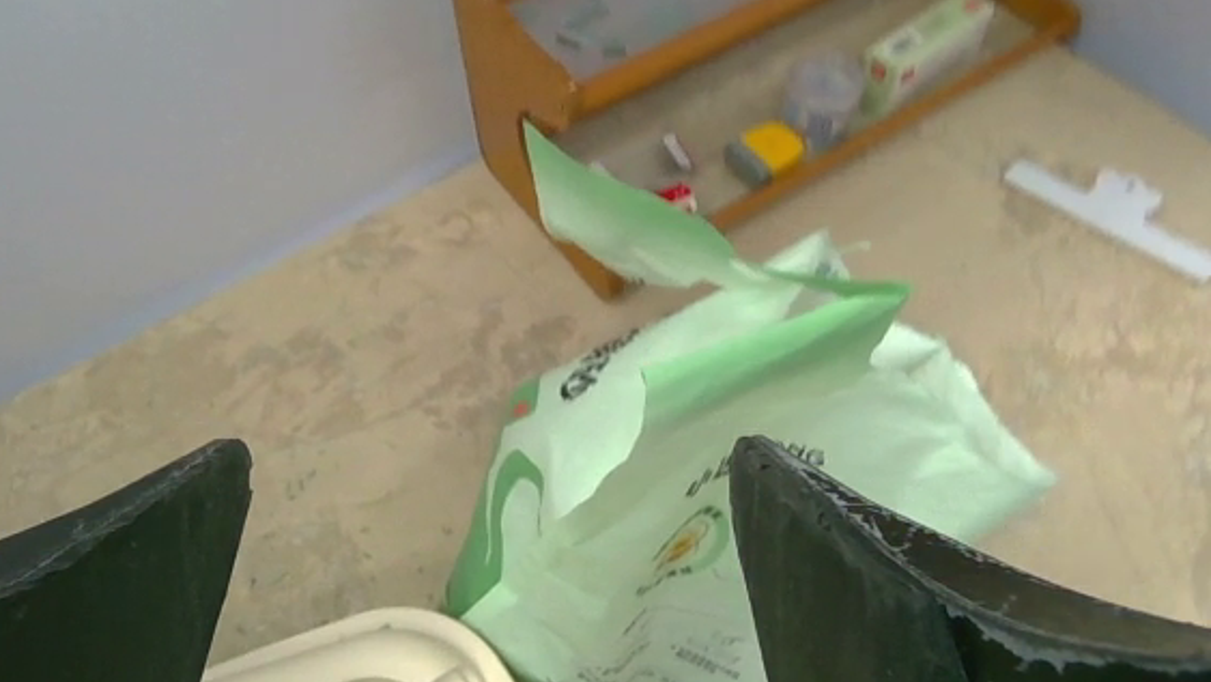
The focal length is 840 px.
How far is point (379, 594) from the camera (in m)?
0.518
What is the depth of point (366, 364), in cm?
61.4
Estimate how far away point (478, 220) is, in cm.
68.0
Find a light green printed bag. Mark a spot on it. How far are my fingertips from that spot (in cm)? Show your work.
Where the fingertips would meet: at (487, 458), depth ≈ 14.8 cm
Light green printed bag: at (596, 573), depth ≈ 31.3 cm
Ahead = object depth - fingertip depth = 31.3 - 14.8 = 16.5 cm
Right of the fingertips ≈ 3.2 cm
Down from the fingertips ≈ 7.1 cm
Straight-line distance = sqrt(ahead^2 + right^2 + down^2) = sqrt(16.5^2 + 3.2^2 + 7.1^2) = 18.2 cm
